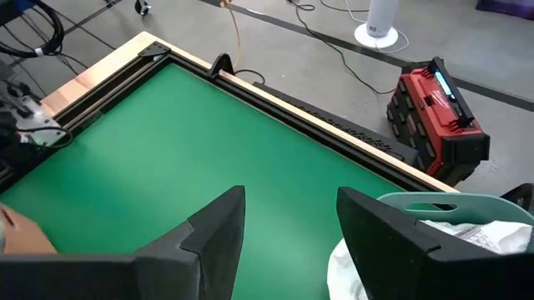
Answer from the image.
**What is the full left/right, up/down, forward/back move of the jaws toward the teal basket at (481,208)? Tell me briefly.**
Go 9.2 inches right, 4.5 inches down and 6.7 inches forward.

